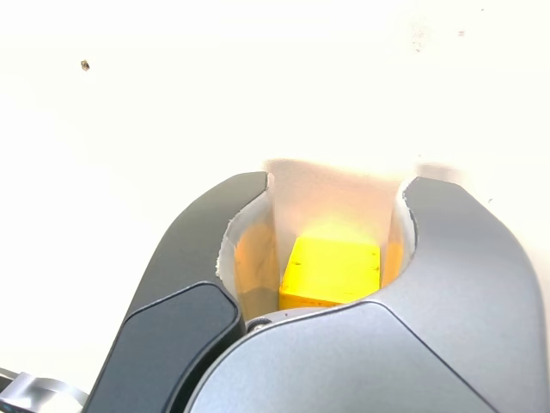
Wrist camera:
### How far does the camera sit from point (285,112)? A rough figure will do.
138 mm, roughly.

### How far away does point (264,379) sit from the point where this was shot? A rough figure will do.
Around 52 mm.

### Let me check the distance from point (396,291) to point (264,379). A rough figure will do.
It's about 29 mm.

